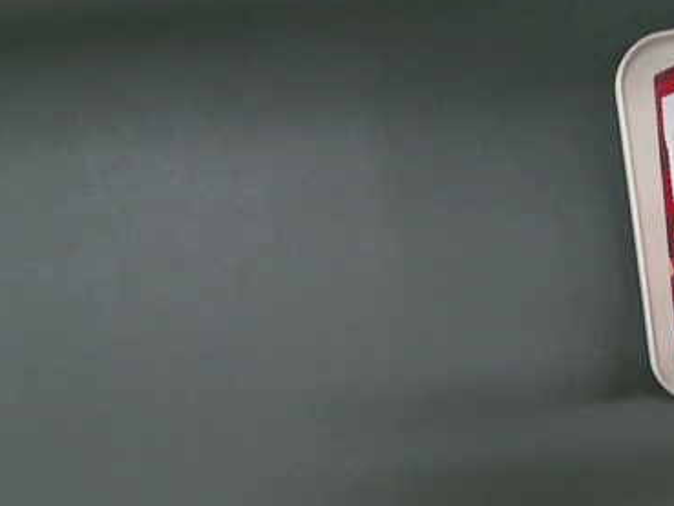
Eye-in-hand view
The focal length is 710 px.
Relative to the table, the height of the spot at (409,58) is 0.0cm.
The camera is 53.2cm above the table.
